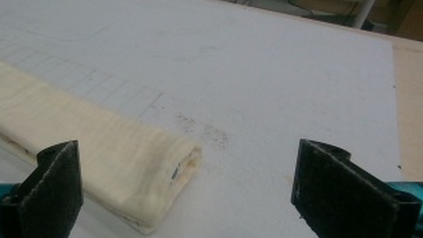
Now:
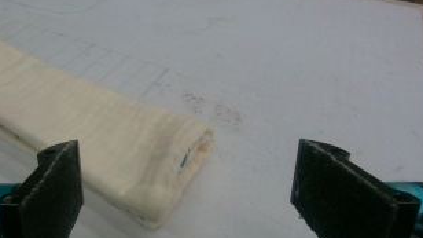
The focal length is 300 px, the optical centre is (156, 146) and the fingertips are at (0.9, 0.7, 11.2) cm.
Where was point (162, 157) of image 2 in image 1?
[156, 170]
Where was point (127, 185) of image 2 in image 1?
[125, 195]
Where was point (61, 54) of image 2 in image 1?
[65, 78]
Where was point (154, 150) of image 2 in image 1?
[149, 164]
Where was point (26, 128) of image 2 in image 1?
[36, 144]
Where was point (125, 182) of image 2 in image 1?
[124, 192]
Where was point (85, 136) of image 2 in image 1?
[88, 152]
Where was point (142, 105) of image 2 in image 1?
[139, 125]
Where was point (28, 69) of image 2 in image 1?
[37, 92]
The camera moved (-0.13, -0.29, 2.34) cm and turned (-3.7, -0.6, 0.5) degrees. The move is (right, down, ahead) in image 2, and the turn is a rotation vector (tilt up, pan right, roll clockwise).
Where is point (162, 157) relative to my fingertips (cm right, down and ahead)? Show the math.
In image 1: (156, 170)
Lens distortion: small
Without the rotation = (156, 170) rotated by (3.7, 0.6, -0.5) degrees = (159, 151)
Shift in y = 151 - 157 = -6 px, too small to triangulate
Estimated depth: about 15.4 cm
Right of the camera = (x - centre x) * depth / focal length = (162 - 156) * 15.4 / 300 = 0.3 cm
Down from the camera = (y - centre y) * depth / focal length = (157 - 146) * 15.4 / 300 = 0.6 cm
Offset = (right, down, depth) - fingertips = (0.3, 0.6, 15.4) - (0.9, 0.7, 11.2) = (-0.6, -0.1, 4.2) cm
Between the fingers? no
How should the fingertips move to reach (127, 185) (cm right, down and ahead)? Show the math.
In image 1: (125, 195)
Lens distortion: small
Without the rotation = (125, 195) rotated by (3.7, 0.6, -0.5) degrees = (129, 176)
Shift in y = 176 - 185 = -9 px, too small to triangulate
Estimated depth: about 15.2 cm
Right of the camera = (x - centre x) * depth / focal length = (127 - 156) * 15.2 / 300 = -1.5 cm
Down from the camera = (y - centre y) * depth / focal length = (185 - 146) * 15.2 / 300 = 2.0 cm
Offset = (right, down, depth) - fingertips = (-1.5, 2.0, 15.2) - (0.9, 0.7, 11.2) = (-2.4, 1.3, 4.0) cm
Between the fingers? no
